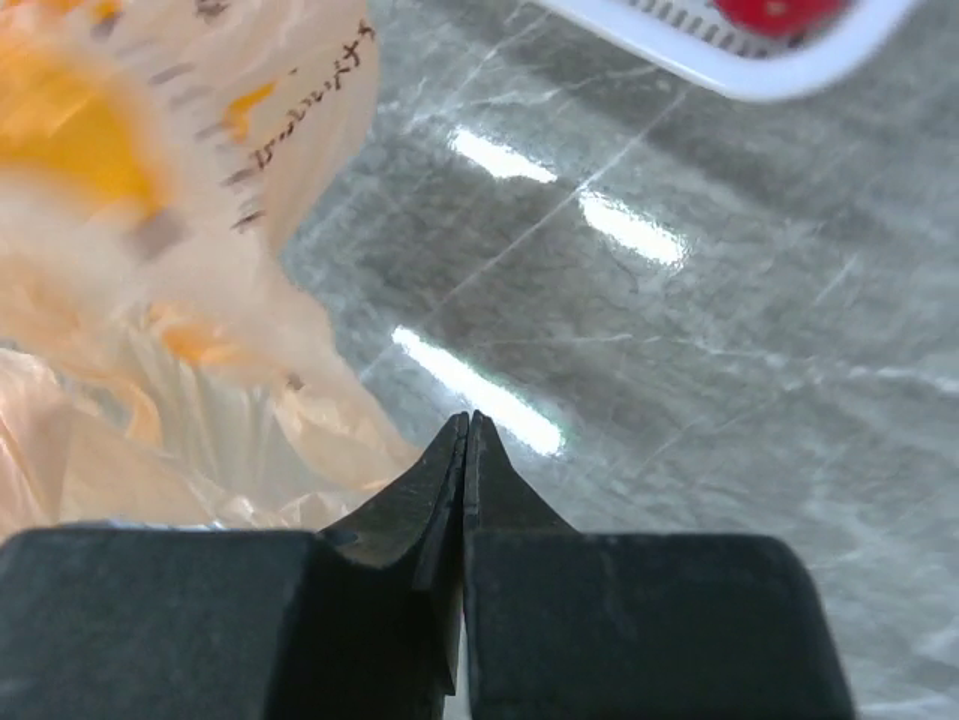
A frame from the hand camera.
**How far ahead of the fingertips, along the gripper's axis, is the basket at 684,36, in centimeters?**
The basket at 684,36 is 13.9 cm ahead.

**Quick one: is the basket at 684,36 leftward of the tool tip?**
no

